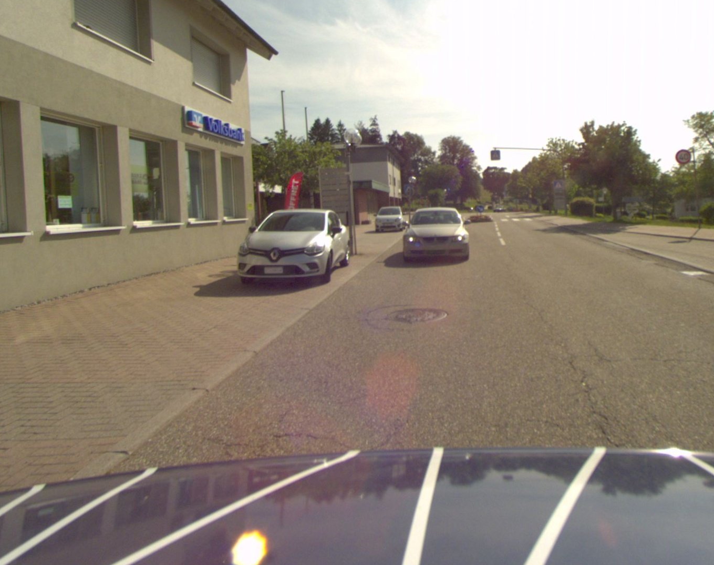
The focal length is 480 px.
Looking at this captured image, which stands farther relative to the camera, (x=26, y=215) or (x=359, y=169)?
(x=359, y=169)

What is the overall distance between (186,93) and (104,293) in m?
5.41

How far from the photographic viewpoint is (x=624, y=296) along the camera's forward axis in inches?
284

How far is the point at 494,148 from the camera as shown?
124 feet

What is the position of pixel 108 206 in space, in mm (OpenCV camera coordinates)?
(-4588, -1521, 9955)

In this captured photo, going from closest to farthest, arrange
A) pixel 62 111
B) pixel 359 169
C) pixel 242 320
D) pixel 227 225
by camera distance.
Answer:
1. pixel 242 320
2. pixel 62 111
3. pixel 227 225
4. pixel 359 169

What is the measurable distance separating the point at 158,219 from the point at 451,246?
23.8ft

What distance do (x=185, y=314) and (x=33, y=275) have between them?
228 centimetres

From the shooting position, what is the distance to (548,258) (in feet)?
40.4

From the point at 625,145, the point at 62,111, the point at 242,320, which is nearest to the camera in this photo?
the point at 242,320

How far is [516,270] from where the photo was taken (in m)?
10.4

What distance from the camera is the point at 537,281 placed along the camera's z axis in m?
8.95

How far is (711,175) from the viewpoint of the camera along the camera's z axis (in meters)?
56.1

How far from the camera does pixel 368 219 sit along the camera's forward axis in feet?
138

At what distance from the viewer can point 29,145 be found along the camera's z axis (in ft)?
26.1

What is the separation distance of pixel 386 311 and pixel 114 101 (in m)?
6.75

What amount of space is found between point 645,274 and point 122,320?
928 centimetres

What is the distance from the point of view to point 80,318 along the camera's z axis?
8056 mm

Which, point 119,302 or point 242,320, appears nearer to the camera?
point 242,320

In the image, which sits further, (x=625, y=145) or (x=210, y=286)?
(x=625, y=145)

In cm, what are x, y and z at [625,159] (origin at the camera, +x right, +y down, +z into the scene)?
(1468, -653, 2334)

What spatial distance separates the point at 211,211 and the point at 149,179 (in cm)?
216

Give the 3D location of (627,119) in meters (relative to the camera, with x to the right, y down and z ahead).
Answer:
(14.91, -8.84, 23.23)
